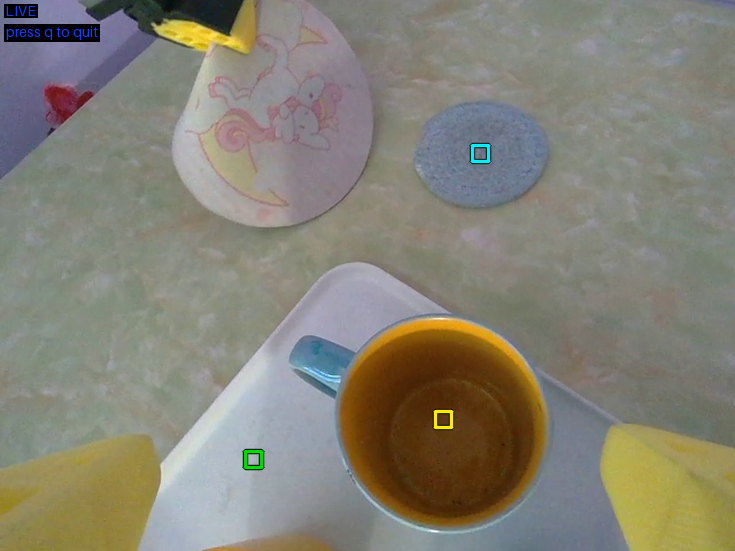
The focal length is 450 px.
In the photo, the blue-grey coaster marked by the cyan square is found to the right of the gripper.
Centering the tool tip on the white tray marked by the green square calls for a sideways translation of 8.0 cm to the left.
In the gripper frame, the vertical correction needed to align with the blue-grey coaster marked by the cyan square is 1.1 cm up.
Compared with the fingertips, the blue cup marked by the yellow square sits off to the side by 4.3 cm to the right.
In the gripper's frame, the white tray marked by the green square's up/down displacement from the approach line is 16.3 cm down.
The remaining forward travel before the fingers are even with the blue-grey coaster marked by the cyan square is 30.4 cm.
